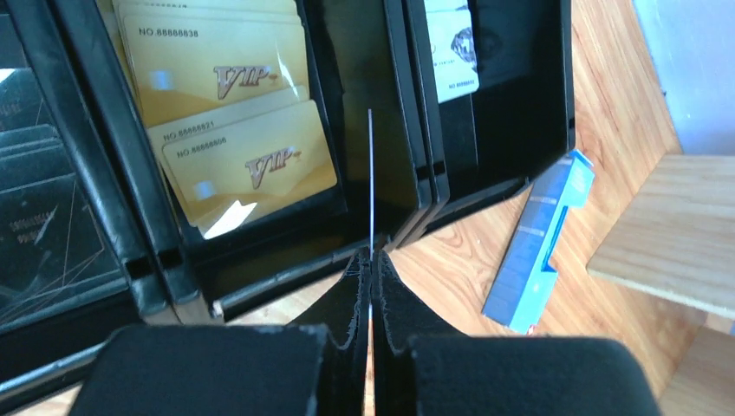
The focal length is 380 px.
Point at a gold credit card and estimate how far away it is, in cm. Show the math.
Position in the image: (207, 64)
Endpoints: (133, 72), (303, 34)
Apparent span = sqrt((303 - 133)**2 + (72 - 34)**2) = 174 px
Real span ~ 8.7 cm
Distance from the camera = focal length * real span / apparent span = 380 * 8.7 / 174 = 19.0 cm
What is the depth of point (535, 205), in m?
0.335
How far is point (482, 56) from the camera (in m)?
0.267
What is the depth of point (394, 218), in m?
0.203
